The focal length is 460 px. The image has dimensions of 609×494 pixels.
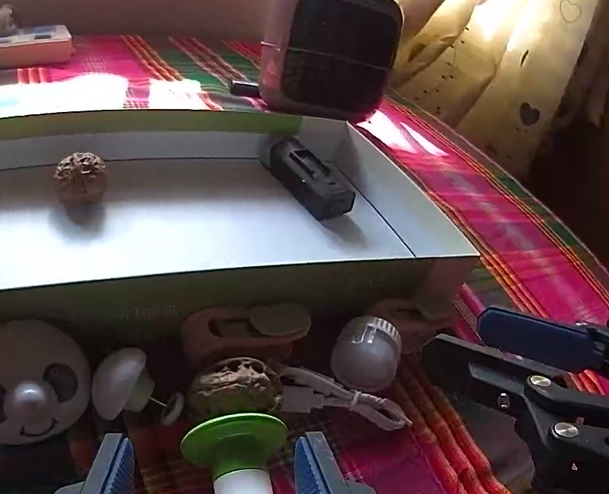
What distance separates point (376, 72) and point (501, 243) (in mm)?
179

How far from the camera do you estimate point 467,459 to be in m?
0.177

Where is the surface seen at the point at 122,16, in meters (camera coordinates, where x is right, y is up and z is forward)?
(-0.225, 0.324, 0.543)

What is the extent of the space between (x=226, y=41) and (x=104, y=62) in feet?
0.731

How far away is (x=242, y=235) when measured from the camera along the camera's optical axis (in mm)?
240

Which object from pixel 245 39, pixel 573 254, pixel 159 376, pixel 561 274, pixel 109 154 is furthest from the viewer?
pixel 245 39

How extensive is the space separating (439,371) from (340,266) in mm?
57

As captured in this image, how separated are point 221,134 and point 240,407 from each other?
0.642 feet

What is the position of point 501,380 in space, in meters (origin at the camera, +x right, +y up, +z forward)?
(0.065, -0.040, 0.136)

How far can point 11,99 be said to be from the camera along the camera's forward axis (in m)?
0.306

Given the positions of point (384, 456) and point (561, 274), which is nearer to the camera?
point (384, 456)

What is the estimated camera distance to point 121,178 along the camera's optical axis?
249 mm

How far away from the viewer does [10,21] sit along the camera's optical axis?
0.377 meters

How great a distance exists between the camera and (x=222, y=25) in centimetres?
62.4

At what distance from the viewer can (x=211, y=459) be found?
4.83 inches

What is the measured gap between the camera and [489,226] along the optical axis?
36.3 cm

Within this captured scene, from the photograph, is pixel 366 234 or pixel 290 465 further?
pixel 366 234
